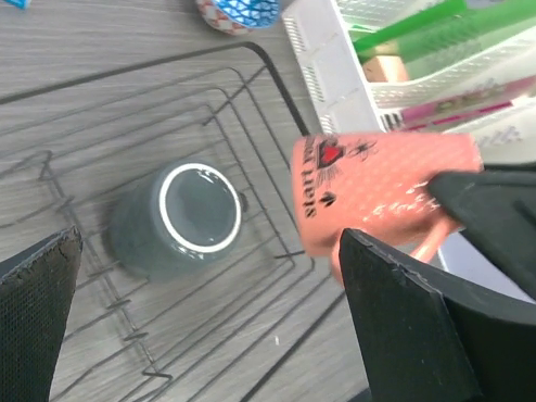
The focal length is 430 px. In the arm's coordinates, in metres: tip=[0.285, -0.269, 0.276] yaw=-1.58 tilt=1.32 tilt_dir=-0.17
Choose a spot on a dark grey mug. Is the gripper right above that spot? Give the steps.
Dark grey mug: pixel (176, 223)
Going straight down, the gripper lands at: (58, 313)
Offset right in the image: about 0.052 m
Offset up in the image: about 0.056 m
Image right, in the arm's axes = (cos(yaw), sin(yaw)) = (cos(-1.58), sin(-1.58)) = (-0.009, -1.000)
Image up, in the arm's axes = (-sin(yaw), cos(yaw)) = (1.000, -0.009)
Move = offset right * image right + offset up * image up = 0.052 * (-0.009, -1.000) + 0.056 * (1.000, -0.009) = (0.056, -0.053) m
Target = tip + move = (0.285, -0.269) + (0.056, -0.053) = (0.341, -0.322) m
Length of the move = sqrt(0.056^2 + (-0.053)^2) = 0.077 m
Lined up (within 0.02 m)? 0.077 >= 0.02, so no
